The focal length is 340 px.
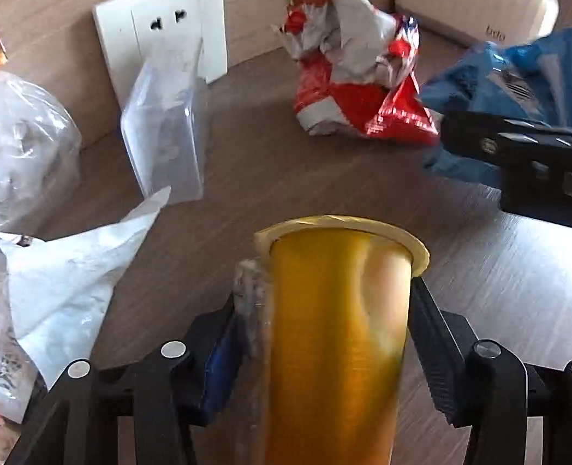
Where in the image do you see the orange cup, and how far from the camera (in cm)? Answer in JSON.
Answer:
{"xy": [335, 380], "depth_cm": 7.5}

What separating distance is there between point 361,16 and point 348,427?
0.159 m

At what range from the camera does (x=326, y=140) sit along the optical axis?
0.189 m

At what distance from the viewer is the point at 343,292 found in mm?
82

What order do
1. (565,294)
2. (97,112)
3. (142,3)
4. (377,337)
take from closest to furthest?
(377,337) < (565,294) < (142,3) < (97,112)

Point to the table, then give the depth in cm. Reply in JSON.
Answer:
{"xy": [517, 276], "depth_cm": 13.6}

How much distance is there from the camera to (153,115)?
0.420ft

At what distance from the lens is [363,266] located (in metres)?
0.085

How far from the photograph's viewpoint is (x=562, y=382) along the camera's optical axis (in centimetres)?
5.7

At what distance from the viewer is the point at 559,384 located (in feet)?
0.192

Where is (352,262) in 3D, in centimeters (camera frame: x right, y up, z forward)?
(1.7, -0.8, 8.4)

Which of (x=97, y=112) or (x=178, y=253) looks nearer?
(x=178, y=253)

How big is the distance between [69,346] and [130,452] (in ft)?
0.151

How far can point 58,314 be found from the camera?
10.1 cm

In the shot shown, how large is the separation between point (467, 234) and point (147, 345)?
156mm

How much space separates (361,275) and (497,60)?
119 mm

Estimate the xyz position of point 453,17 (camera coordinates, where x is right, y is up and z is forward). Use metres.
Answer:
(0.165, 0.217, 0.259)

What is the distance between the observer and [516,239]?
14.7cm

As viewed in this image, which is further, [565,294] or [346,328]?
[565,294]
